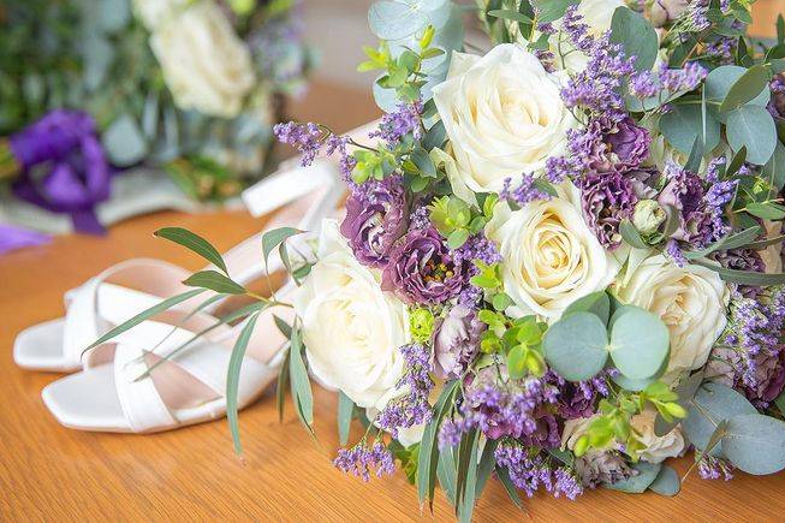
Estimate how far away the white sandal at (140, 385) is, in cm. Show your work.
Endpoints: (42, 398), (286, 347)
True size: about 20.4 cm
Size in the image = sqrt((286 - 42)^2 + (398 - 347)^2) = 249 px
Focal length: about 780 px
Distance from the camera = focal length * true size / size in the image = 780 * 20.4 / 249 = 63.9 cm
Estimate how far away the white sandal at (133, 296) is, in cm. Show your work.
Endpoints: (24, 369), (342, 186)
True size: about 35.4 cm
Size in the image = sqrt((342 - 24)^2 + (369 - 186)^2) = 367 px
Distance from the camera = focal length * true size / size in the image = 780 * 35.4 / 367 = 75.2 cm
